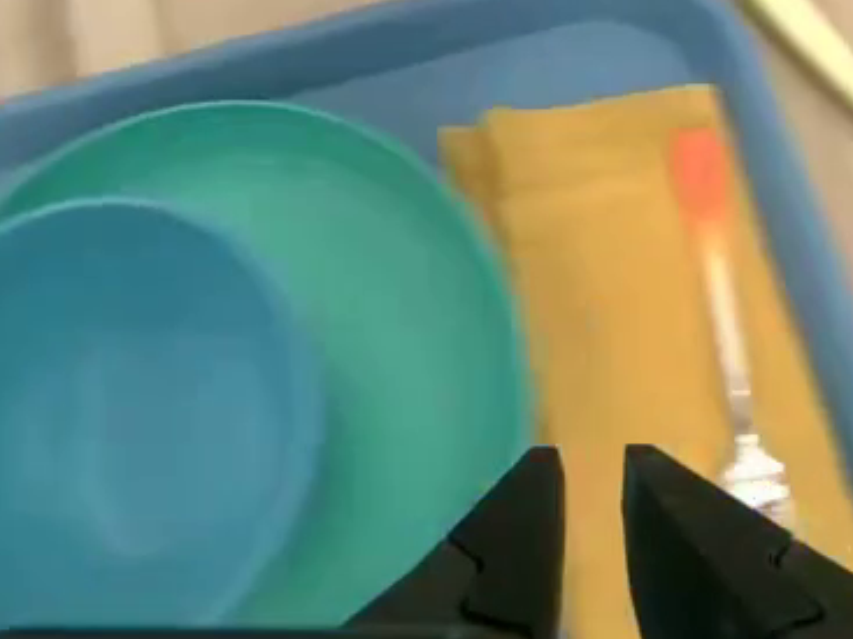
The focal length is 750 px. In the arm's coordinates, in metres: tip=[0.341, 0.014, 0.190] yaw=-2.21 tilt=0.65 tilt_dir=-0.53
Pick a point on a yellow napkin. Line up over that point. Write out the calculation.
Yellow napkin: at (617, 365)
Spot straight below the gripper: (585, 530)
Error right in the image ≈ 0.014 m
Error up in the image ≈ 0.064 m
Image right, in the arm's axes = (cos(yaw), sin(yaw)) = (cos(-2.21), sin(-2.21)) = (-0.597, -0.803)
Image up, in the arm's axes = (-sin(yaw), cos(yaw)) = (0.803, -0.597)
Move = error right × image right + error up × image up = 0.014 × (-0.597, -0.803) + 0.064 × (0.803, -0.597) = (0.043, -0.049) m
Target = tip + move = (0.341, 0.014) + (0.043, -0.049) = (0.384, -0.035) m
Distance to move = √(0.043² + (-0.049)²) = 0.065 m
Lined up to begin with (within 0.02 m)? 0.065 ≥ 0.02, so no
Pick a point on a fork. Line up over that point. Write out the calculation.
Fork: at (721, 321)
Spot straight below the gripper: (585, 530)
Error right in the image ≈ 0.057 m
Error up in the image ≈ 0.081 m
Image right, in the arm's axes = (cos(yaw), sin(yaw)) = (cos(-2.21), sin(-2.21)) = (-0.597, -0.803)
Image up, in the arm's axes = (-sin(yaw), cos(yaw)) = (0.803, -0.597)
Move = error right × image right + error up × image up = 0.057 × (-0.597, -0.803) + 0.081 × (0.803, -0.597) = (0.031, -0.094) m
Target = tip + move = (0.341, 0.014) + (0.031, -0.094) = (0.372, -0.080) m
Distance to move = √(0.031² + (-0.094)²) = 0.099 m
Lined up to begin with (within 0.02 m)? 0.099 ≥ 0.02, so no
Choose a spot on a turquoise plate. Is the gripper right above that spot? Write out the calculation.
Turquoise plate: at (396, 273)
Spot straight below the gripper: (585, 530)
Error right in the image ≈ -0.076 m
Error up in the image ≈ 0.106 m
Image right, in the arm's axes = (cos(yaw), sin(yaw)) = (cos(-2.21), sin(-2.21)) = (-0.597, -0.803)
Image up, in the arm's axes = (-sin(yaw), cos(yaw)) = (0.803, -0.597)
Move = error right × image right + error up × image up = -0.076 × (-0.597, -0.803) + 0.106 × (0.803, -0.597) = (0.130, -0.002) m
Target = tip + move = (0.341, 0.014) + (0.130, -0.002) = (0.471, 0.012) m
Distance to move = √(0.130² + (-0.002)²) = 0.130 m
Lined up (within 0.02 m)? 0.130 ≥ 0.02, so no
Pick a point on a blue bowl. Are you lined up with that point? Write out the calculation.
Blue bowl: at (70, 410)
Spot straight below the gripper: (585, 530)
Error right in the image ≈ -0.191 m
Error up in the image ≈ 0.042 m
Image right, in the arm's axes = (cos(yaw), sin(yaw)) = (cos(-2.21), sin(-2.21)) = (-0.597, -0.803)
Image up, in the arm's axes = (-sin(yaw), cos(yaw)) = (0.803, -0.597)
Move = error right × image right + error up × image up = -0.191 × (-0.597, -0.803) + 0.042 × (0.803, -0.597) = (0.148, 0.128) m
Target = tip + move = (0.341, 0.014) + (0.148, 0.128) = (0.489, 0.142) m
Distance to move = √(0.148² + 0.128²) = 0.196 m
Lined up (within 0.02 m)? 0.196 ≥ 0.02, so no
